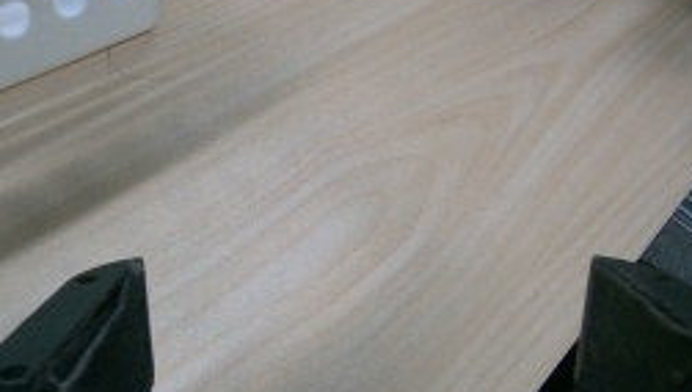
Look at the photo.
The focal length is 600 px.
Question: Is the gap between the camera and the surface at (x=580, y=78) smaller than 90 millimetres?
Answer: no

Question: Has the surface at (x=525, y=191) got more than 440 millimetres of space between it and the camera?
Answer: no

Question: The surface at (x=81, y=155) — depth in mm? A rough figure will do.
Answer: approx. 149 millimetres

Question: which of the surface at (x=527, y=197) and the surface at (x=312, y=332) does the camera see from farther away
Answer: the surface at (x=527, y=197)

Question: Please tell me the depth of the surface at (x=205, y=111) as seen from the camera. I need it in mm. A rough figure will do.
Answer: approx. 168 millimetres

